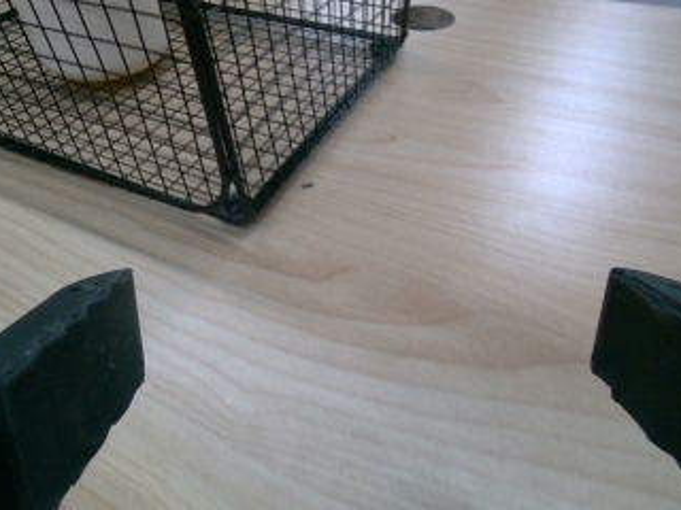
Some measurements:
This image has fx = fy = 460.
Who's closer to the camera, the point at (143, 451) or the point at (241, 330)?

the point at (143, 451)

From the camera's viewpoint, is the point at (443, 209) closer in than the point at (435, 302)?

no

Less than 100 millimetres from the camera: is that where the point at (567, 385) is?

no

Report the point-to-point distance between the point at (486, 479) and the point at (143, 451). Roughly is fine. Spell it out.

one hundred nine millimetres

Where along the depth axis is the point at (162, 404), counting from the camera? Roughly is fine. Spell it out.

one hundred fifty-nine millimetres

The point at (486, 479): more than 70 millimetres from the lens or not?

yes

